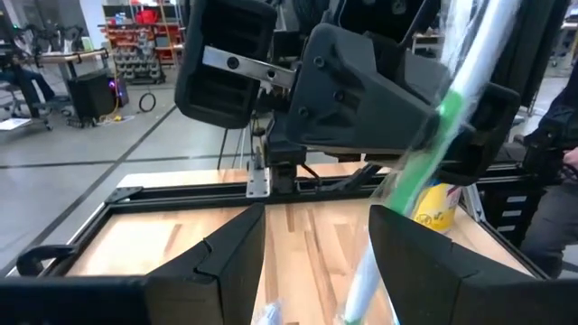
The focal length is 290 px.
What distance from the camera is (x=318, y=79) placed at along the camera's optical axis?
142 mm

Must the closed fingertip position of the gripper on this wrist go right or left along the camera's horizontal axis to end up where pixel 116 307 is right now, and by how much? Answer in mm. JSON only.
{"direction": "left", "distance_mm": 32}

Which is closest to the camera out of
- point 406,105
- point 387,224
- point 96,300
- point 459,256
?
point 96,300

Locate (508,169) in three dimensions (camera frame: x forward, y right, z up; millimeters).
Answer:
(776, 583, -10)

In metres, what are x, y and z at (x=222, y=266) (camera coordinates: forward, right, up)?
(0.061, -0.014, -0.021)

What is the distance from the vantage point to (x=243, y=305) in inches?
3.01

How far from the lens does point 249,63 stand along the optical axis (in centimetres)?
14.4

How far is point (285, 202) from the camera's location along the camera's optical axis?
0.688m

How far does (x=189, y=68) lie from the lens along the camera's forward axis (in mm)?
141

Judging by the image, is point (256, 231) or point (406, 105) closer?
point (256, 231)

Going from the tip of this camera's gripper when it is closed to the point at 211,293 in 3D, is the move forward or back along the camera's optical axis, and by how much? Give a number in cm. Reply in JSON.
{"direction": "back", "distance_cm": 5.5}

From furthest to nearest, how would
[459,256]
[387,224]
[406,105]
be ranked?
[406,105] → [387,224] → [459,256]

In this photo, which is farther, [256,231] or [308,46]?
[308,46]

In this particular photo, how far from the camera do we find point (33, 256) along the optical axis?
1.520 feet

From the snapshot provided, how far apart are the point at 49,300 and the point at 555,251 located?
1.357 meters

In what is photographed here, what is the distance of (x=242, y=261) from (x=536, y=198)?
3.186 feet

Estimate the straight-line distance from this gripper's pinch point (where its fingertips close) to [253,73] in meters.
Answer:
0.080

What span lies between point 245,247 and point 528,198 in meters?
0.954

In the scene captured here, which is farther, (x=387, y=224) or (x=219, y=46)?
(x=219, y=46)

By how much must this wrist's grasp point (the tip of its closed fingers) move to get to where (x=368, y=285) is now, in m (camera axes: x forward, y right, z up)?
(0.012, 0.022, -0.031)

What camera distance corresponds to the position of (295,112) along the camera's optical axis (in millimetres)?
147

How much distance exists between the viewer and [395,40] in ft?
0.558

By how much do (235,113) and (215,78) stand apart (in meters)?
0.020

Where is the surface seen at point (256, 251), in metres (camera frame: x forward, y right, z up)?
(0.089, -0.011, -0.026)

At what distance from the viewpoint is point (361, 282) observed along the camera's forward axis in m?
0.123

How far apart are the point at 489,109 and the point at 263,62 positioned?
131mm
